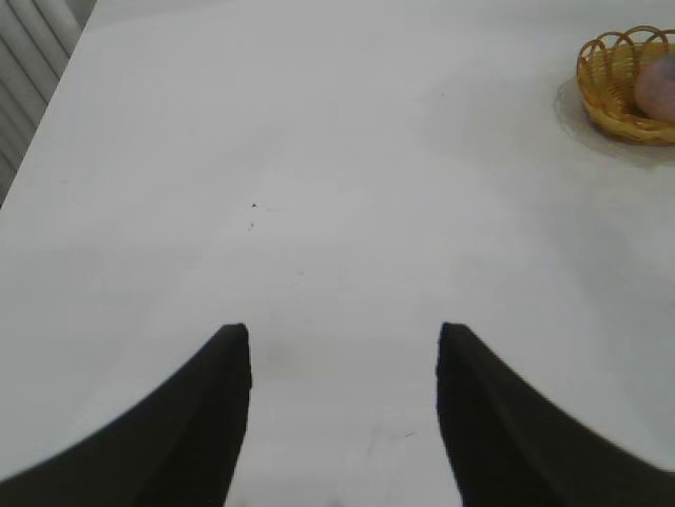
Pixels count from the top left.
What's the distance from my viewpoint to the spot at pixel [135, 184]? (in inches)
18.6 inches

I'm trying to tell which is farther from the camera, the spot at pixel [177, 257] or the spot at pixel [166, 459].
the spot at pixel [177, 257]

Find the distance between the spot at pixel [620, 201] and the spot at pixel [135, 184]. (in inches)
15.7 inches

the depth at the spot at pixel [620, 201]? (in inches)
16.9 inches

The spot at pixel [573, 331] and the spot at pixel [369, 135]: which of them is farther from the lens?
the spot at pixel [369, 135]

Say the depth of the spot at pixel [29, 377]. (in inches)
14.6 inches

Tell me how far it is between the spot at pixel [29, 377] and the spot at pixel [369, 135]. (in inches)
12.8 inches

